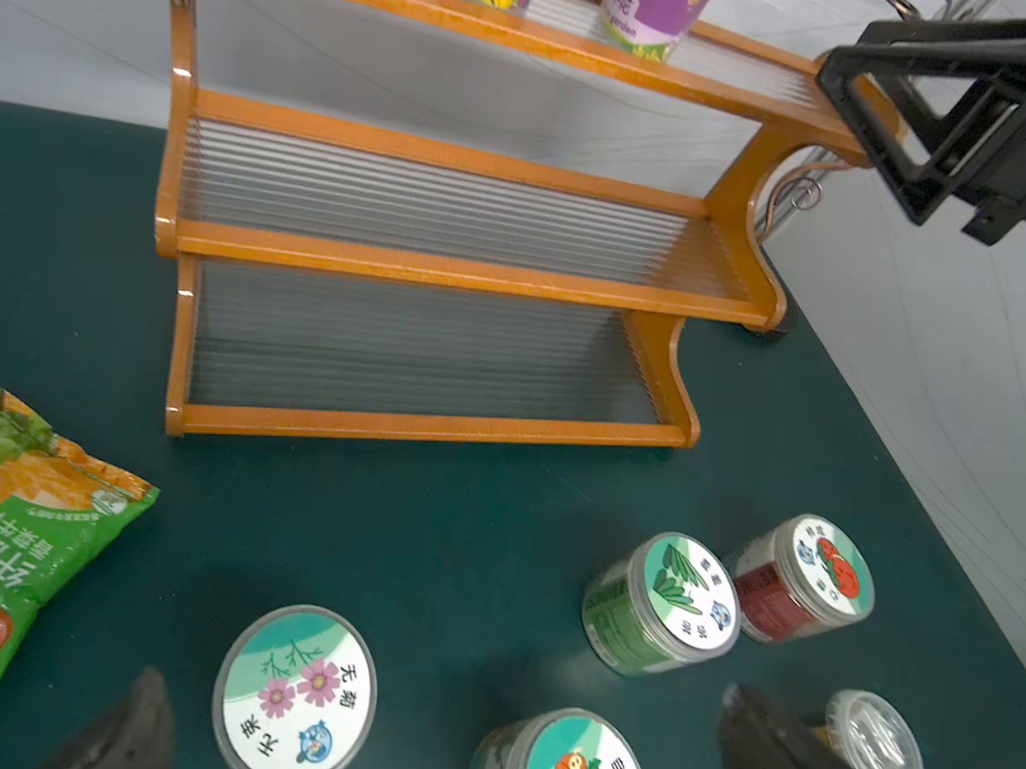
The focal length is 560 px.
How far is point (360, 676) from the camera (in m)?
0.302
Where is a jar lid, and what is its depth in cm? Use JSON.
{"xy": [294, 686], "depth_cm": 28.9}
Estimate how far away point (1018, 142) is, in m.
0.208
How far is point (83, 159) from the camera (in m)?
0.535
